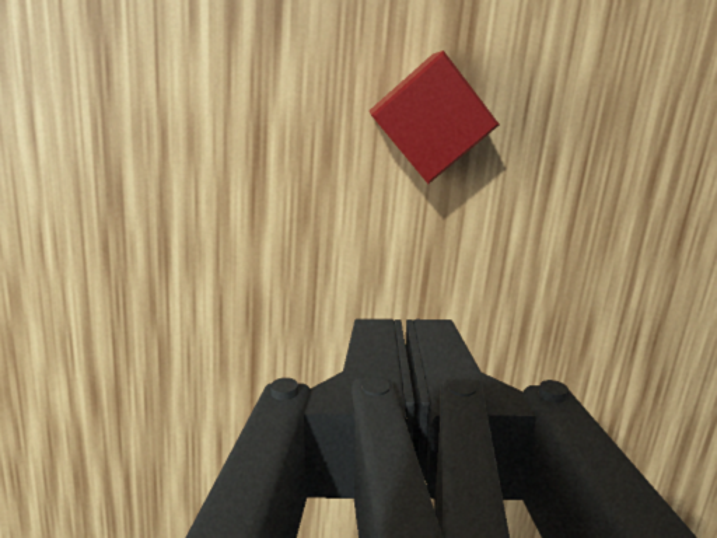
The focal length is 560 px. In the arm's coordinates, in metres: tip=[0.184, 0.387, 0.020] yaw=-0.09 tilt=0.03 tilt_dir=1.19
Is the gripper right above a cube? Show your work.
Cube: at (434, 116)
Where the gripper would land: (383, 240)
Error right in the image ≈ 0.013 m
Error up in the image ≈ 0.048 m
Image right, in the arm's axes = (cos(yaw), sin(yaw)) = (cos(-0.09), sin(-0.09)) = (0.996, -0.090)
Image up, in the arm's axes = (-sin(yaw), cos(yaw)) = (0.090, 0.996)
Move = error right * image right + error up * image up = 0.013 * (0.996, -0.090) + 0.048 * (0.090, 0.996) = (0.017, 0.047) m
Target = tip + move = (0.184, 0.387) + (0.017, 0.047) = (0.201, 0.434) m
Length of the move = sqrt(0.017^2 + 0.047^2) = 0.050 m
Lined up (within 0.02 m)? 0.050 >= 0.02, so no
